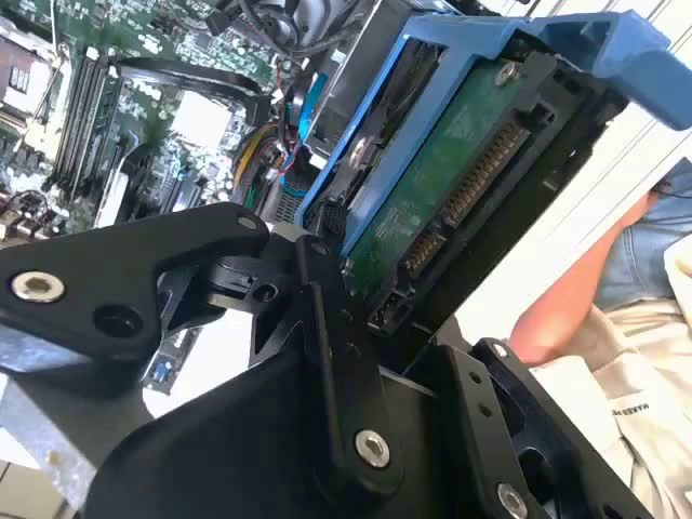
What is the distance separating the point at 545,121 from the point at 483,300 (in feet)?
1.576

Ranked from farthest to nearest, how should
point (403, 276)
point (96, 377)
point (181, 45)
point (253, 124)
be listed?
point (181, 45) > point (253, 124) > point (403, 276) > point (96, 377)

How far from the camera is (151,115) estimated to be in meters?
0.401

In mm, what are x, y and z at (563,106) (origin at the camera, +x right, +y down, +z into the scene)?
(45, -31, 88)

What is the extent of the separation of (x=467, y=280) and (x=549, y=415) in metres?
0.036

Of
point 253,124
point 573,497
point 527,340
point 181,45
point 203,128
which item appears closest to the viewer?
point 573,497

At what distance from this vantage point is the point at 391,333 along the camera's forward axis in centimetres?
11.3

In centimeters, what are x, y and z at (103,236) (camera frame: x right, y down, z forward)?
(-4.5, -0.4, 7.9)

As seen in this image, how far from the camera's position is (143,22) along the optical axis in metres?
0.361

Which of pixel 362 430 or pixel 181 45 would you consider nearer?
pixel 362 430

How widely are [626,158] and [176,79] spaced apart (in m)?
0.441

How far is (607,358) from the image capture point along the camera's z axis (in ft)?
2.091

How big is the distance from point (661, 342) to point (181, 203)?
2.267 ft

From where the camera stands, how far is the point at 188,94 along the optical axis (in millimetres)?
385

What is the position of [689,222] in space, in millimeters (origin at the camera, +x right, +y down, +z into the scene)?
(563, -60, 691)

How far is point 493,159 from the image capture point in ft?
0.316

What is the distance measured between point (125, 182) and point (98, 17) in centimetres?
14.1

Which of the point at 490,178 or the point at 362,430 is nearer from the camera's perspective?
the point at 362,430

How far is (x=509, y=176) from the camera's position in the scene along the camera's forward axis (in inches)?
3.71

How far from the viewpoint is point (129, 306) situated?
0.069 meters

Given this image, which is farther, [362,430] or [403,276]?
[403,276]

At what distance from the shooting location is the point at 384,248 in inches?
4.76

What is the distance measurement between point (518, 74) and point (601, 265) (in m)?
0.664
